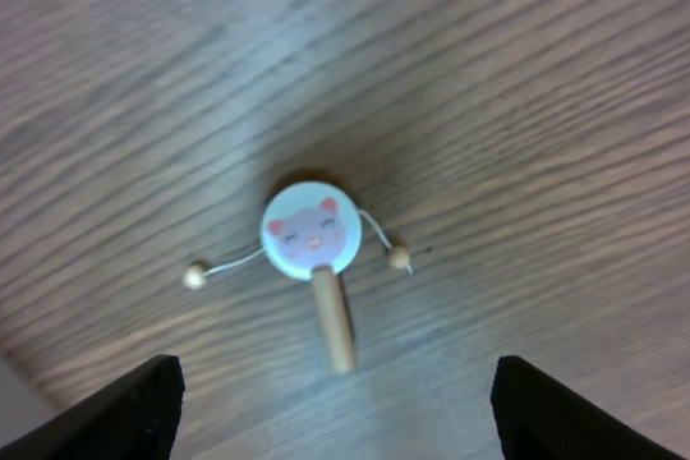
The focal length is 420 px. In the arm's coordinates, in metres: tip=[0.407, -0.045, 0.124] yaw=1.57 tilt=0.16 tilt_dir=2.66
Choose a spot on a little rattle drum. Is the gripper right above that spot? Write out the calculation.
Little rattle drum: at (309, 237)
Spot straight below the gripper: (314, 231)
Offset right in the picture ~ -0.002 m
Offset up in the picture ~ -0.003 m
Picture right, in the arm's axes = (cos(yaw), sin(yaw)) = (cos(1.57), sin(1.57)) = (0.001, 1.000)
Picture up, in the arm's axes = (-sin(yaw), cos(yaw)) = (-1.000, 0.001)
Move = offset right * picture right + offset up * picture up = -0.002 * (0.001, 1.000) + (-0.003) * (-1.000, 0.001) = (0.003, -0.002) m
Goal = tip + move = (0.407, -0.045) + (0.003, -0.002) = (0.410, -0.047) m
Length of the move = sqrt(0.003**2 + (-0.002)**2) = 0.004 m
Lined up (within 0.02 m)? 0.004 < 0.02, so yes
